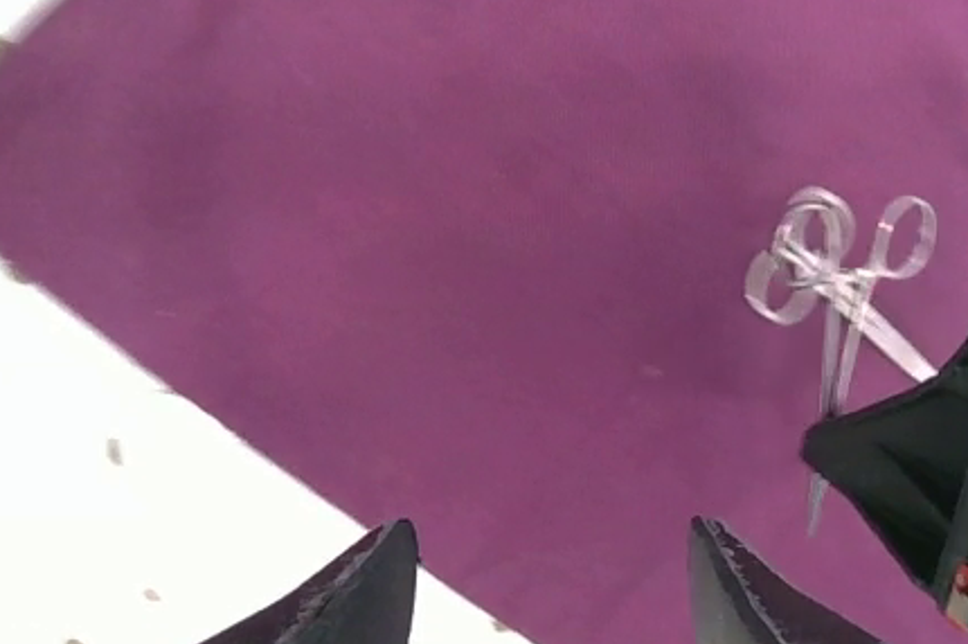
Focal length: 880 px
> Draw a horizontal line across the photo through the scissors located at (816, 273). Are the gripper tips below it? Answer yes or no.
yes
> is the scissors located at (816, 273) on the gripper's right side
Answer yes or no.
yes
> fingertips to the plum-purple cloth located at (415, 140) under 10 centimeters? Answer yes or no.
no
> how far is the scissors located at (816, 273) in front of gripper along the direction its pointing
178 millimeters
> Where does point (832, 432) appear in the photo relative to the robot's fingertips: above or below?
above
